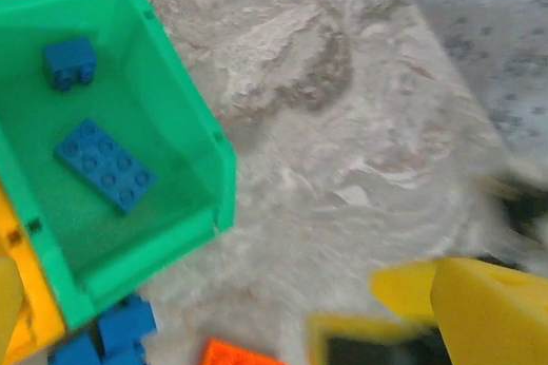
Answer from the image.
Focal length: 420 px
Increasing the gripper's distance from the long blue brick seen at x=104, y=166 requires a lateral move to the right.
The gripper lines up with the small blue brick seen at x=70, y=62 by moving to the left.
Looking at the image, the small blue brick seen at x=70, y=62 is positioned relative to the long blue brick seen at x=104, y=166 in this vertical direction: up.
